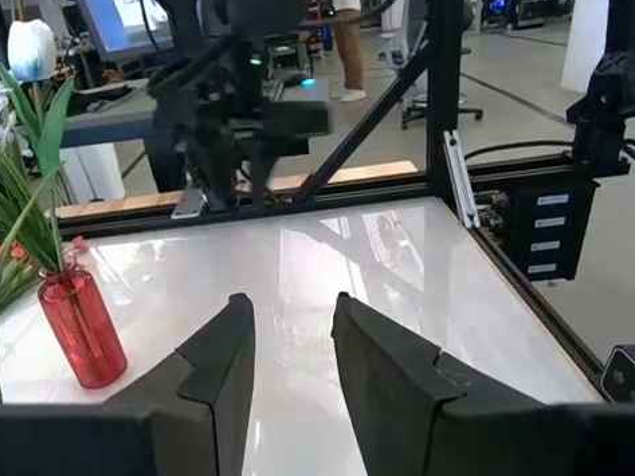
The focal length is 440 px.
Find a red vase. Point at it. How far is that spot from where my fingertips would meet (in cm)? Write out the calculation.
Where the fingertips would meet: at (296, 314), depth ≈ 11.0 cm
Red vase: at (69, 294), depth ≈ 40.6 cm
Ahead = object depth − fingertip depth = 40.6 − 11.0 = 29.6 cm
Right of the fingertips ≈ -18.5 cm
Down from the fingertips ≈ 3.3 cm
Straight-line distance = √(ahead² + right² + down²) = √(29.6² + (-18.5)² + 3.3²) = 35.1 cm
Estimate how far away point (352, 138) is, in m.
0.659
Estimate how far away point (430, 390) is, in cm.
6.1
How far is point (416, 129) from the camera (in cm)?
351.7
